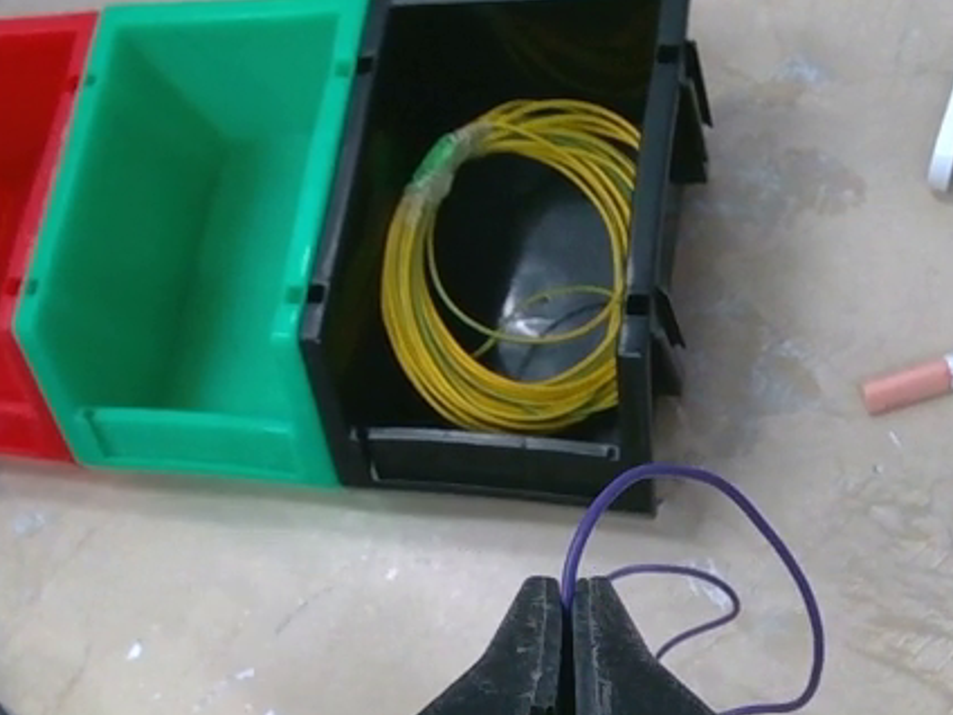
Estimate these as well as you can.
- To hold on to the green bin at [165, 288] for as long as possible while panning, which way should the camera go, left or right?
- Left
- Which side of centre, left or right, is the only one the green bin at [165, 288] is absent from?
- Right
